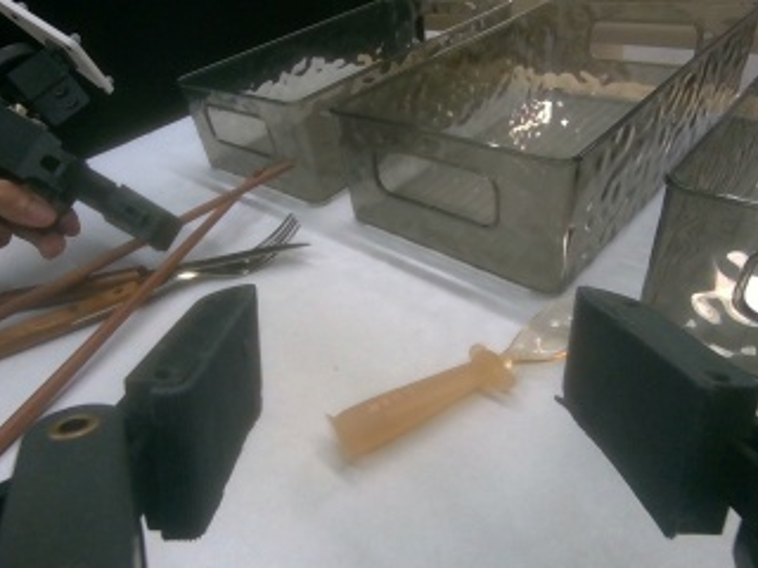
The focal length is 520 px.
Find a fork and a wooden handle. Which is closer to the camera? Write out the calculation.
Fork: pixel (5, 341), depth ≈ 28.7 cm
Wooden handle: pixel (375, 420), depth ≈ 20.2 cm
Compare the depths: 20.2 < 28.7
Closer to the camera: wooden handle
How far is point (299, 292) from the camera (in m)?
0.297
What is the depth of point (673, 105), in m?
0.277
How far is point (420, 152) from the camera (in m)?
0.267
